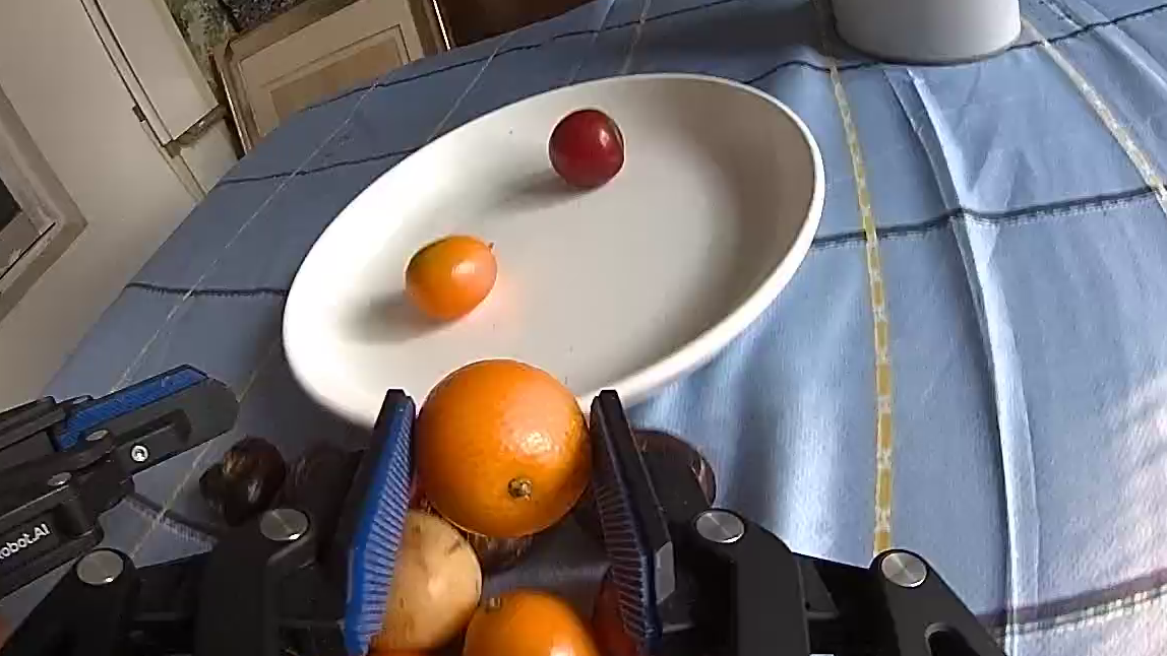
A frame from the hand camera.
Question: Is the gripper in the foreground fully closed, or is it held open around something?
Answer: Held open around an orange fruit

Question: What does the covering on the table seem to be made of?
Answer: It seems to be made of woven fabric.

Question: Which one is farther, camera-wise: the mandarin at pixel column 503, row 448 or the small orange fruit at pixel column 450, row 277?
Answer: small orange fruit

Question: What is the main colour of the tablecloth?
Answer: The tablecloth is mainly blue.

